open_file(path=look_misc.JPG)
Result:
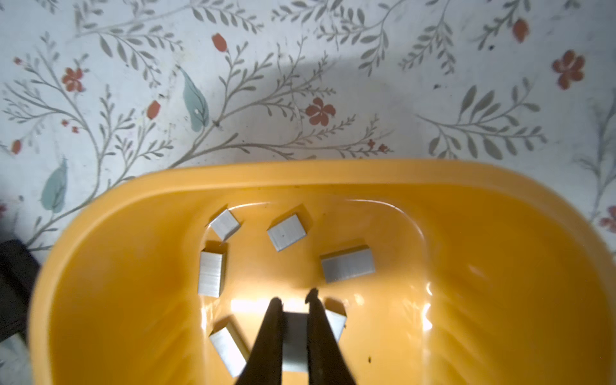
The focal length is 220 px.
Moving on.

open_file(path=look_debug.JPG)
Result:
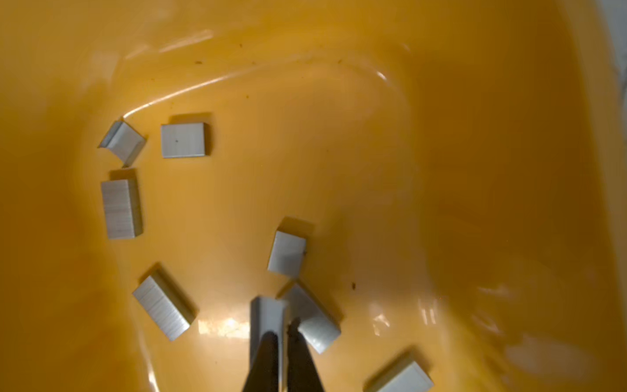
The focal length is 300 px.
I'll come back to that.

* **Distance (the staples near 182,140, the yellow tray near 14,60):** 0.053 metres
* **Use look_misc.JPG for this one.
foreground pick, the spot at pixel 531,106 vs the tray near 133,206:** the tray near 133,206
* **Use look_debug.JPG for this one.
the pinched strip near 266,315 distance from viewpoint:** 0.126 metres
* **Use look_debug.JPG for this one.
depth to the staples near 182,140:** 0.112 metres
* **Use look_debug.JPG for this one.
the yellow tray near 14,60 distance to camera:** 0.074 metres
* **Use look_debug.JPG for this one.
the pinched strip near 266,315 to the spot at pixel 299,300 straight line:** 0.016 metres
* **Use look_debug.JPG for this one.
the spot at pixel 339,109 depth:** 0.115 metres
